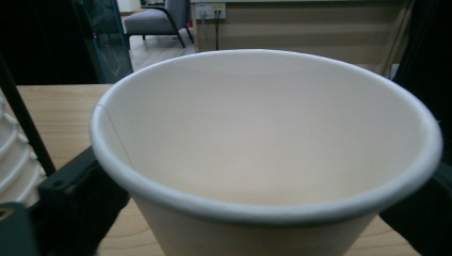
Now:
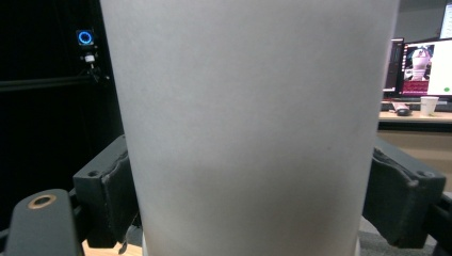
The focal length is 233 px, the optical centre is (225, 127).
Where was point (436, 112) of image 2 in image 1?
out of view
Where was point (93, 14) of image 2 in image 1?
out of view
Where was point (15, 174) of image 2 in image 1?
out of view
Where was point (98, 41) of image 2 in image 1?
out of view
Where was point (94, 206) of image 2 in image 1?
on the gripper
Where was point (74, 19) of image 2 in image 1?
out of view
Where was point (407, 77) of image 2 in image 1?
out of view
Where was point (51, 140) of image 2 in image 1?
out of view
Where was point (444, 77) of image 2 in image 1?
out of view
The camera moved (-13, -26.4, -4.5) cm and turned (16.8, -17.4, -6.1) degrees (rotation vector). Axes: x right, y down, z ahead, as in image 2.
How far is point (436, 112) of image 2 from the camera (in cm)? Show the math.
Match in image 1: out of view, so can't triangulate
Estimated depth ≈ 129.3 cm
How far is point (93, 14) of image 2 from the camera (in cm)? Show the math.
Match in image 1: out of view, so can't triangulate
Estimated depth ≈ 115.8 cm
